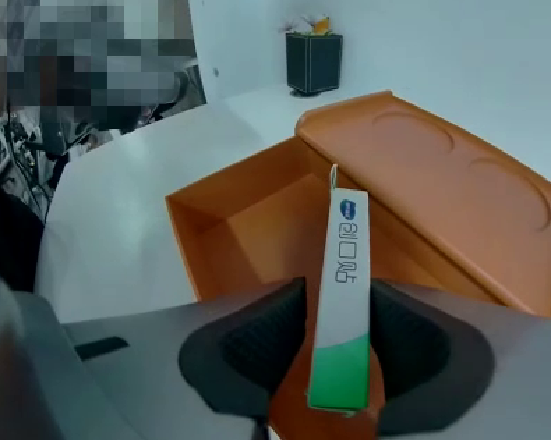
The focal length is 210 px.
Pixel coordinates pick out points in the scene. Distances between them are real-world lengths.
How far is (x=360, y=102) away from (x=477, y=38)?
0.21 m

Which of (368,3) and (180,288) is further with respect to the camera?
(368,3)

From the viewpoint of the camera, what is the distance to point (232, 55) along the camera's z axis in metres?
0.63

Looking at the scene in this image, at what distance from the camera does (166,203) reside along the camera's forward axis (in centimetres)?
17.5

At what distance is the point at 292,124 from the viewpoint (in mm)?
344

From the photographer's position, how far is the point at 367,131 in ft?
0.59

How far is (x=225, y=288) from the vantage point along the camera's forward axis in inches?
7.40

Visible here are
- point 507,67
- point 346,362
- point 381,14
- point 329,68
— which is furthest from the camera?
point 329,68

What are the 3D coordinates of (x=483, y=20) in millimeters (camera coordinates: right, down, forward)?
(260, -255, 106)

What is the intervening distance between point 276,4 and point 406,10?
482 mm

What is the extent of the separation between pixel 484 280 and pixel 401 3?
415mm

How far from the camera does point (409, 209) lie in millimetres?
126

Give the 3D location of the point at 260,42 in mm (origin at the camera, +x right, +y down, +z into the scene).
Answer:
(-93, -639, 616)

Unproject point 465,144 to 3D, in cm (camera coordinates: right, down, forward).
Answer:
(19.3, -7.1, 15.0)

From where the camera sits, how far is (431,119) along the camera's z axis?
0.18 m

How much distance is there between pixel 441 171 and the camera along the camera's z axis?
0.450ft

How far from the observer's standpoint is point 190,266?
0.475ft

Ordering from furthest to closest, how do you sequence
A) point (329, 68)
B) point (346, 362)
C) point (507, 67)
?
point (329, 68)
point (507, 67)
point (346, 362)

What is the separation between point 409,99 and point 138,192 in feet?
1.54

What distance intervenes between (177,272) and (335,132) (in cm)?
20.4

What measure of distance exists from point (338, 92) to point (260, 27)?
475mm

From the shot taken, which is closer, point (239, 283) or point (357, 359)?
point (357, 359)

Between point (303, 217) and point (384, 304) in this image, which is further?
point (303, 217)
